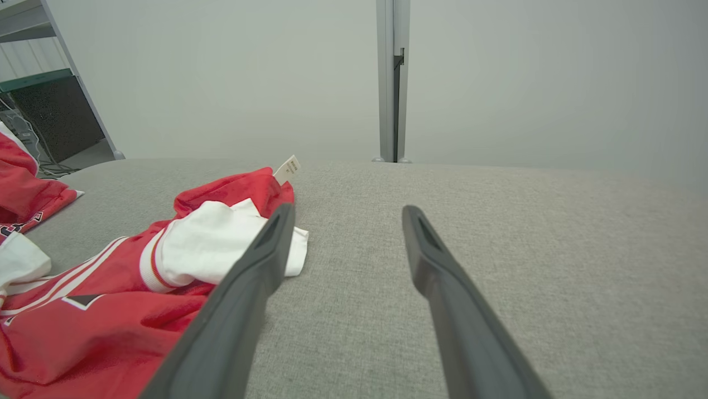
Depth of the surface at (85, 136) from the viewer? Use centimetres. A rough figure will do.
around 168cm
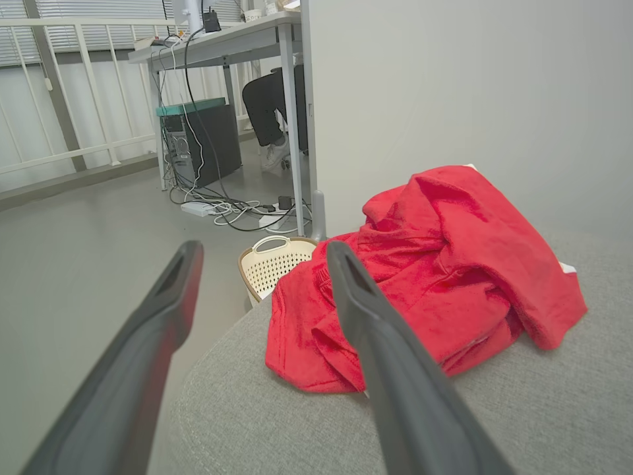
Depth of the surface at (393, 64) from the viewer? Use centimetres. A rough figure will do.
around 76cm
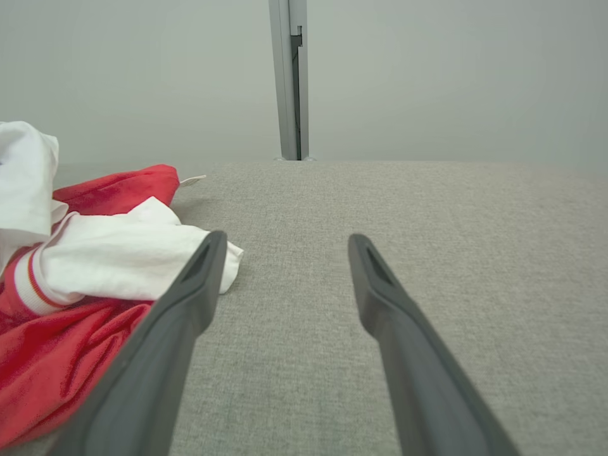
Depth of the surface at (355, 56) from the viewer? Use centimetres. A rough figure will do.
around 57cm
